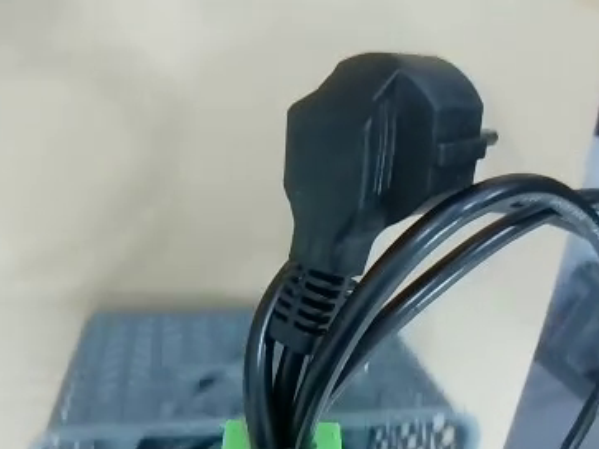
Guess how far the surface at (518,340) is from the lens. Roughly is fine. 38 cm
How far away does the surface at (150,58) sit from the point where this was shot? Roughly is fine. 33 cm
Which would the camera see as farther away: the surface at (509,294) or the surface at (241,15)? the surface at (509,294)
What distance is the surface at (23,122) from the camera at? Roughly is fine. 34 cm
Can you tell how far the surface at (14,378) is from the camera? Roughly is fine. 39 cm
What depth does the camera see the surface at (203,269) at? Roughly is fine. 36 cm
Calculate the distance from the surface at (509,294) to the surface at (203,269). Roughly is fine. 19 cm
